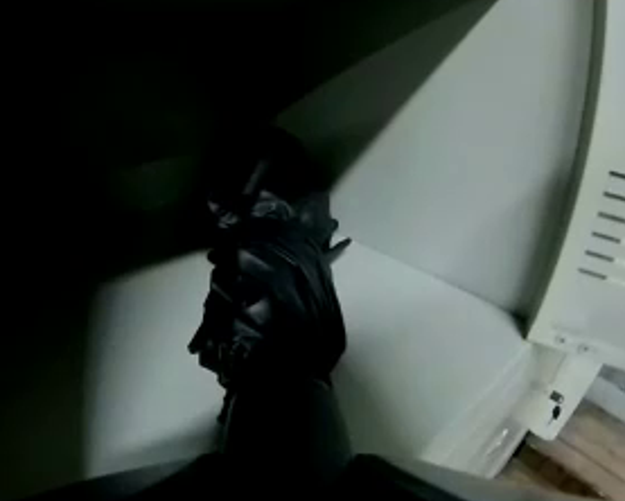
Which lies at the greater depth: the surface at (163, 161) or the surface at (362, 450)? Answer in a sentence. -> Between the surface at (362, 450) and the surface at (163, 161), the one that lies farther from the camera is the surface at (163, 161).
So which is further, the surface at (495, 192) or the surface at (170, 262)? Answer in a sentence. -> Comparing how far the surface at (495, 192) and the surface at (170, 262) are from the camera, the farther is the surface at (170, 262).
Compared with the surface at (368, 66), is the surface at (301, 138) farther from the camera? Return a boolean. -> true
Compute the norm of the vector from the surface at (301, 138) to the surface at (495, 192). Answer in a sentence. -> The actual distance between the surface at (301, 138) and the surface at (495, 192) is close to 7.7 inches.
